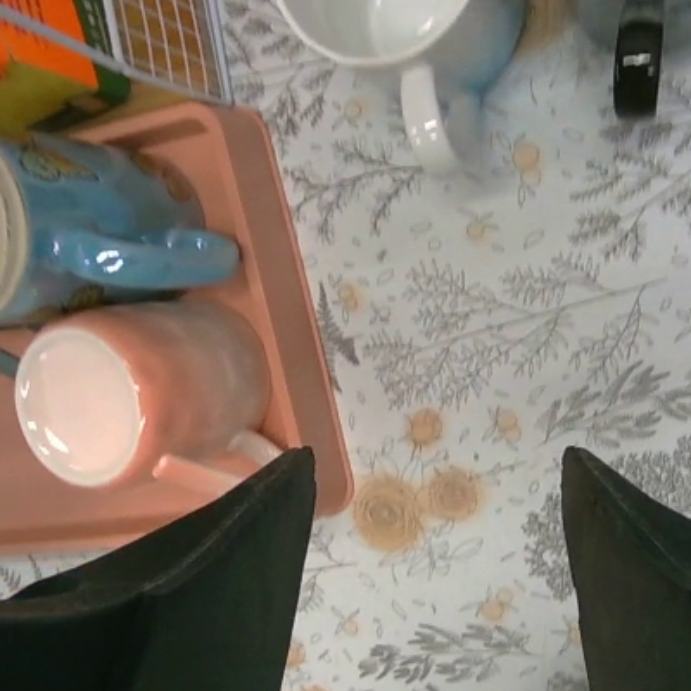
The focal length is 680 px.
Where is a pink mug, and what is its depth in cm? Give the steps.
Pixel: (133, 393)
Edge pixels: (139, 304), (150, 479)
Apparent span = √((150 − 139)² + (479 − 304)²) = 175 px
True span ≈ 8.1 cm
Depth = focal length × true span ÷ apparent span = 680 × 8.1 ÷ 175 = 31.5 cm
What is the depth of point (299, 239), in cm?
36.8
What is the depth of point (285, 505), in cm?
12.2
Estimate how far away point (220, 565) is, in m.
0.088
